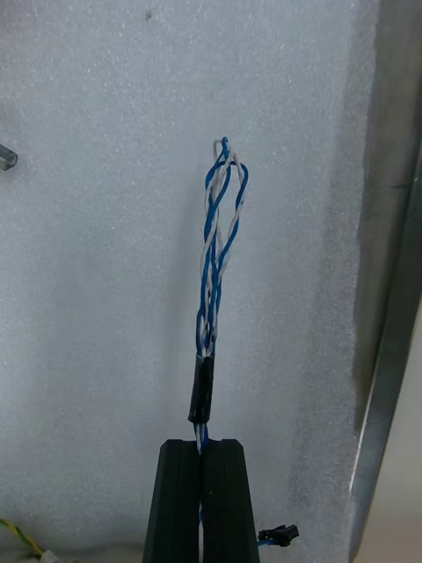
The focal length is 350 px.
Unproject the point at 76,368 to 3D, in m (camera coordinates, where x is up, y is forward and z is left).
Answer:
(-0.034, 0.136, 0.050)

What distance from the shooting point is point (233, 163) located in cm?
11.9

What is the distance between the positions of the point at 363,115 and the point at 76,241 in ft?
0.36

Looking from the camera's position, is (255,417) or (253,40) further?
(255,417)

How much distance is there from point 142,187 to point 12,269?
0.06m

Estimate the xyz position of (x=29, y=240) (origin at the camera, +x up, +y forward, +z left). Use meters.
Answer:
(0.014, 0.122, 0.061)

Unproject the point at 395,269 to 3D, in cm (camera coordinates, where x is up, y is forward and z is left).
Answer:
(0.5, 13.7, -7.6)

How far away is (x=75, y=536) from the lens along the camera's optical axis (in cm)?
15.8

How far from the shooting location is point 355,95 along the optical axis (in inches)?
4.65

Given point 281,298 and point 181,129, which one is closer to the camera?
point 181,129

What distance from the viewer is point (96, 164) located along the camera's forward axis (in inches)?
4.60

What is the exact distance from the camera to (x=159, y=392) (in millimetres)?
143

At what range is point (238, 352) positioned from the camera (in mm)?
141

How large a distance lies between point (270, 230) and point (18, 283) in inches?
3.70

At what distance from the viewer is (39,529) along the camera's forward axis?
15.6 centimetres

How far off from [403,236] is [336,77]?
63mm

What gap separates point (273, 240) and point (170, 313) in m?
0.05

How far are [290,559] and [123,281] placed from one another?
172mm

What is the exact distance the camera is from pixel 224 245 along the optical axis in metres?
0.13

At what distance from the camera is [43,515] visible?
15.5 centimetres
